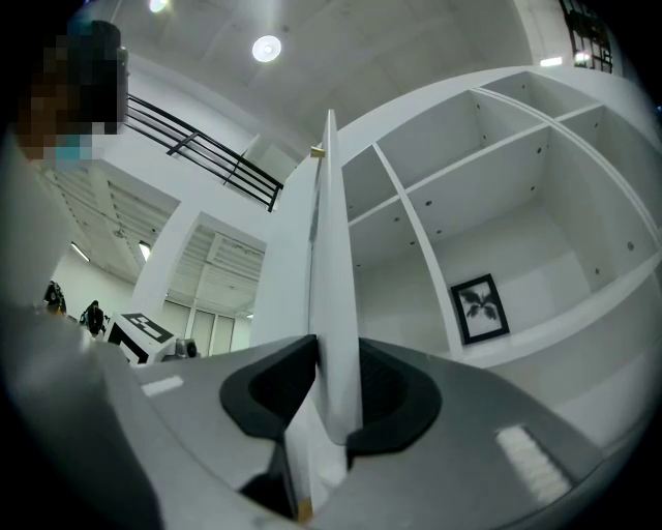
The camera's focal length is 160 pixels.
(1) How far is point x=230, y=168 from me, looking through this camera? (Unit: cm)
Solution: 178.2
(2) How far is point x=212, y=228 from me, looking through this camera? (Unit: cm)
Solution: 133.8
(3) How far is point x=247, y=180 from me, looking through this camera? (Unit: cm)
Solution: 193.9
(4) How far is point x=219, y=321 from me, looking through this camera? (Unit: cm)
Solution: 511.0
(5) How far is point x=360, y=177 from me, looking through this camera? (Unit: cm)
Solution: 56.2
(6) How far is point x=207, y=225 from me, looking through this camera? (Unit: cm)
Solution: 129.1
